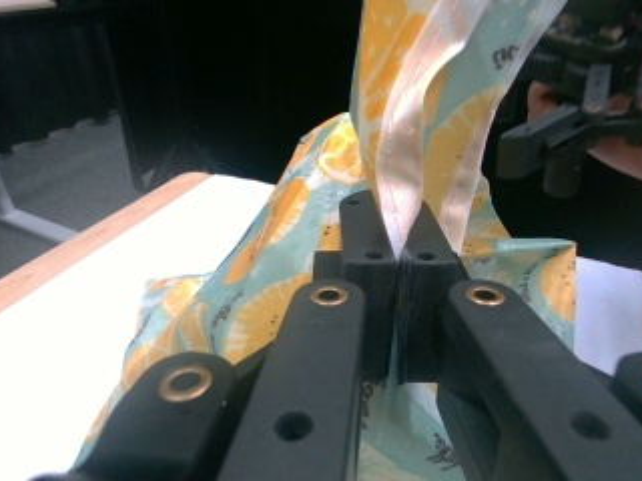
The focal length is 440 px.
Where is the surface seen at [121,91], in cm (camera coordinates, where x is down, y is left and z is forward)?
(-43.8, 58.1, 131.1)

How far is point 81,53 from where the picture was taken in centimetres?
222.2

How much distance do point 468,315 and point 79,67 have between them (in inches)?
103.92

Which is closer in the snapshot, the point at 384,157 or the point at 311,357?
the point at 311,357

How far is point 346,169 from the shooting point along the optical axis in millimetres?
166

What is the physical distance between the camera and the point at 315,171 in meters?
0.169

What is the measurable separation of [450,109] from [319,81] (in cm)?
119.1

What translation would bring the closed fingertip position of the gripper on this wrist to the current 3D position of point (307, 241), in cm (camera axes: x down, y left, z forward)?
(0.5, 1.6, 3.3)

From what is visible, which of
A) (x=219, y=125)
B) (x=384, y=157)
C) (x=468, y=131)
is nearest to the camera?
(x=384, y=157)

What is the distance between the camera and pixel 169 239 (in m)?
0.457

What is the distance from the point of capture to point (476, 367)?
6.5 cm

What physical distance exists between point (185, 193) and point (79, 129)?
2.201m

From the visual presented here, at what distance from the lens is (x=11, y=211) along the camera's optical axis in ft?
5.355

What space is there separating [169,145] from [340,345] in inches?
61.83

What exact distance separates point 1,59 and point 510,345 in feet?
8.048

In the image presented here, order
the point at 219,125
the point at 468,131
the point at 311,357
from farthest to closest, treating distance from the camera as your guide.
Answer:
1. the point at 219,125
2. the point at 468,131
3. the point at 311,357

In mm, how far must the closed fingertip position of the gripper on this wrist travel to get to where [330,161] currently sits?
69

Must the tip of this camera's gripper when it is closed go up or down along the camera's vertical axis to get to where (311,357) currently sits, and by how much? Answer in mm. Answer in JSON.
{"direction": "down", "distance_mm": 22}

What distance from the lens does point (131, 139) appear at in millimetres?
1404

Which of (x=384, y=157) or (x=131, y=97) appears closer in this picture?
(x=384, y=157)

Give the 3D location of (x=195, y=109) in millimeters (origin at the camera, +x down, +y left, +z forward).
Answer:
(-432, 409, 1460)

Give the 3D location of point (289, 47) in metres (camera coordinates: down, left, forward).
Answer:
(-0.543, 0.085, 1.226)

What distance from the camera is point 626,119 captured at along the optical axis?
194 mm

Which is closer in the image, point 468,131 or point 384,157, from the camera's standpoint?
point 384,157

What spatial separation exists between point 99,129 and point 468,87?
264.6cm

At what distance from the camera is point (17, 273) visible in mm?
436

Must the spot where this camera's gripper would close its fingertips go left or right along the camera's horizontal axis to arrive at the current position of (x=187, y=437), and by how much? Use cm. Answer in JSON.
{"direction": "left", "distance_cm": 2.8}
